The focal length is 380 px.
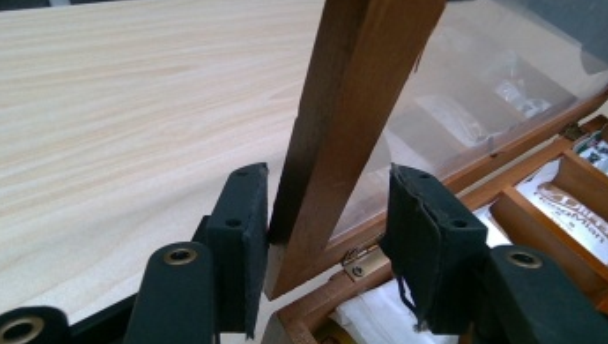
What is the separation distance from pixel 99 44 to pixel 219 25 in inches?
3.98

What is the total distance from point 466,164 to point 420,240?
10.2cm

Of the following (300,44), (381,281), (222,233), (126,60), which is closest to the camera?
(222,233)

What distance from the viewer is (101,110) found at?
0.778 feet

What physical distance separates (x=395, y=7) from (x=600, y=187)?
20.7cm

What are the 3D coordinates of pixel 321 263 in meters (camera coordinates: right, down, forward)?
(0.005, 0.028, 0.118)

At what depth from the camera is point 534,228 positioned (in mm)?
173

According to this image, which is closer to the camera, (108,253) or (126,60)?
(108,253)

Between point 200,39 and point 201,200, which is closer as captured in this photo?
point 201,200

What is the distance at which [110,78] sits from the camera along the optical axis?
0.849 feet

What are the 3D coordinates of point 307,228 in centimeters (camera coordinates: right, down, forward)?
(0.1, 1.3, 9.1)

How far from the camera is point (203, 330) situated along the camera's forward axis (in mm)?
54

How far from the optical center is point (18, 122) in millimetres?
217

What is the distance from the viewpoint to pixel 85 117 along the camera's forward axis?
0.754 feet

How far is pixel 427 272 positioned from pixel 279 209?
0.035 meters

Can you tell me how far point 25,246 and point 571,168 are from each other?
0.915ft

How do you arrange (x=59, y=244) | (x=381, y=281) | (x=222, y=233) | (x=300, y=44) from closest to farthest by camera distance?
(x=222, y=233)
(x=381, y=281)
(x=59, y=244)
(x=300, y=44)

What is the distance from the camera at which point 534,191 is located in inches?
8.07

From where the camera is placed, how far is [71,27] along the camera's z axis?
0.291 meters

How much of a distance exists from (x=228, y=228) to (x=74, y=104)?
0.698 feet

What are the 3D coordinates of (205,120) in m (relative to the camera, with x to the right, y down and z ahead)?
(-0.065, -0.033, 0.250)

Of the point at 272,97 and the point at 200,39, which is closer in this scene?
the point at 272,97

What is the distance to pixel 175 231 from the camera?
7.45 inches
